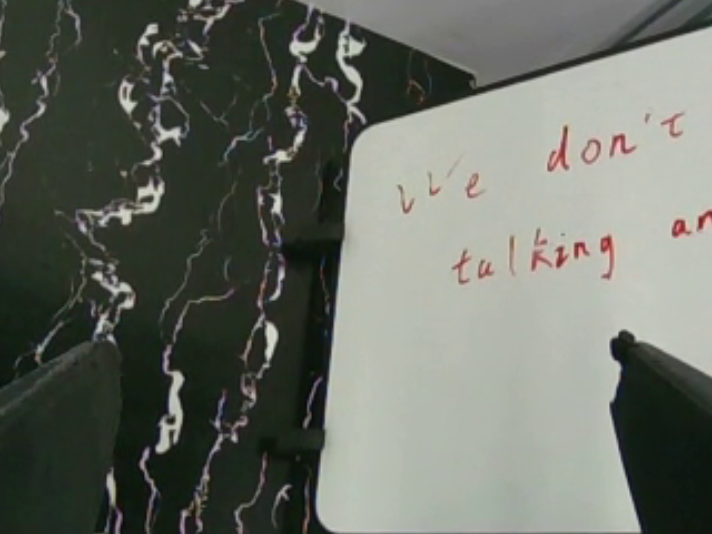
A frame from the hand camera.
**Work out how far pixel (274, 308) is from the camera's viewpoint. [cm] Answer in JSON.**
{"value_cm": 60.1}

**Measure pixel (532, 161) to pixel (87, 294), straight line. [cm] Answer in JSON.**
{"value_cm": 29.1}

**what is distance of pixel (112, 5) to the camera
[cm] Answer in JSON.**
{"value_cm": 62.2}

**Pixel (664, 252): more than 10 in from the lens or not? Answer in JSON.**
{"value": true}

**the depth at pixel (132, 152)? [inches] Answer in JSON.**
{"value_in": 23.3}

